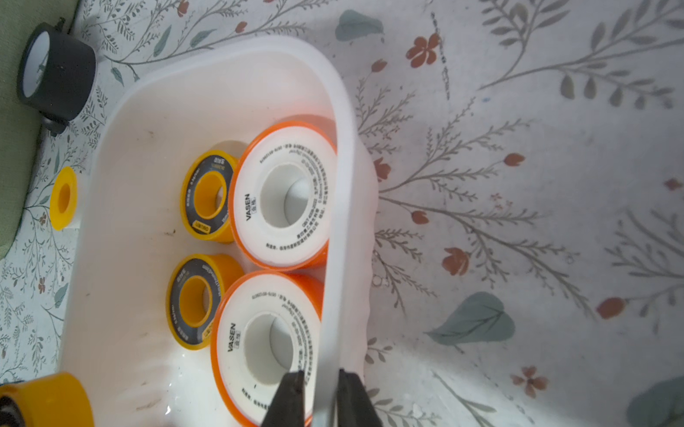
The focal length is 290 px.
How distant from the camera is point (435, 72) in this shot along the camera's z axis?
6.02 inches

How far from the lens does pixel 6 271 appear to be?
0.35 metres

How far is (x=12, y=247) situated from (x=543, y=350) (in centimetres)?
57.1

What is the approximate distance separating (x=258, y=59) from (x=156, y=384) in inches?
7.85

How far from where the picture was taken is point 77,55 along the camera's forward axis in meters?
0.30

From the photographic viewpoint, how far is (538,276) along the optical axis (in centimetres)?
12.2

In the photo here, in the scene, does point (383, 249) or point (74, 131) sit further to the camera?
point (74, 131)

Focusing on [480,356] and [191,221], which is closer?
[480,356]

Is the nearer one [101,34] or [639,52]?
[639,52]

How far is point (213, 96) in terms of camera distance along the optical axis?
0.15m

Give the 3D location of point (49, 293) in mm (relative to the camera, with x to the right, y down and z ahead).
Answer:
(-325, 83, 293)

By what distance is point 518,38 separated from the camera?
5.50 inches

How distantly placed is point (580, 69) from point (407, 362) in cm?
13.6

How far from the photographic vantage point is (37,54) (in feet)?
0.97

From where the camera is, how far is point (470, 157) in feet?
0.46

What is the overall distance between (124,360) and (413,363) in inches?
6.76

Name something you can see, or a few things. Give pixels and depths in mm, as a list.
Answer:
- lone yellow spool (62,199): 263 mm
- black gauge (56,75): 286 mm

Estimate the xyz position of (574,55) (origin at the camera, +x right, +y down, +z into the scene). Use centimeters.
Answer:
(9.5, -6.0, 13.0)
